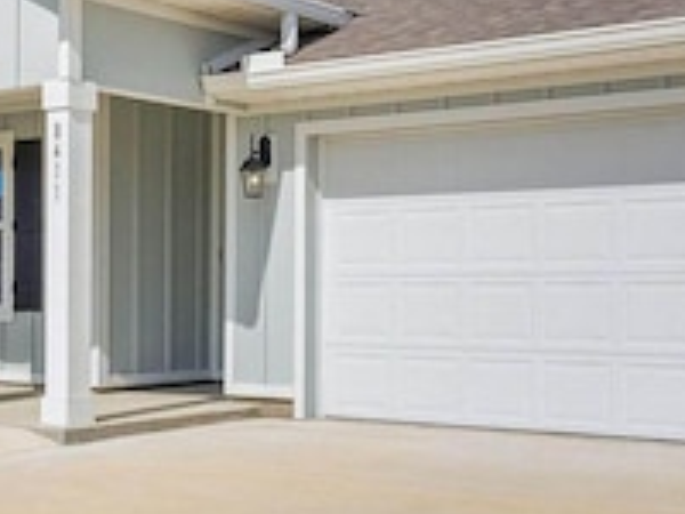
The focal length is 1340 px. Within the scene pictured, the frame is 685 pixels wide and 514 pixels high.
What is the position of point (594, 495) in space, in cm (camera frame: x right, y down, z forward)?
(144, 135, 774)

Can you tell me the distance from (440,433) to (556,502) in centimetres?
293

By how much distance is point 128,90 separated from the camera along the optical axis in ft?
33.9

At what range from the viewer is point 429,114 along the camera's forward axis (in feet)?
34.7

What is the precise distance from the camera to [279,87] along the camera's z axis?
10.8m

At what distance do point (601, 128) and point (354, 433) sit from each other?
3.00m

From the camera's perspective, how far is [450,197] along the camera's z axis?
34.9 feet

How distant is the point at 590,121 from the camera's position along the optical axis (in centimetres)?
986

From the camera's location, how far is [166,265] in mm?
13134

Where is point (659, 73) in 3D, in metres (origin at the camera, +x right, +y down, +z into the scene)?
(2.25, -1.31, 9.44)

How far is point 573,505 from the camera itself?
7.46 m

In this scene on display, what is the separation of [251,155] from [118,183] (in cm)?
178

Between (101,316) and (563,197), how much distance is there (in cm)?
474

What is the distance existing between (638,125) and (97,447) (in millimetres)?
4507

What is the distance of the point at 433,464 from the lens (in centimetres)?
896

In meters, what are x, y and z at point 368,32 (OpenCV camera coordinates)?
(0.21, -1.86, 11.04)

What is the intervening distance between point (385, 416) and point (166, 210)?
3388mm

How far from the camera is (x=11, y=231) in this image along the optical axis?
44.7 ft
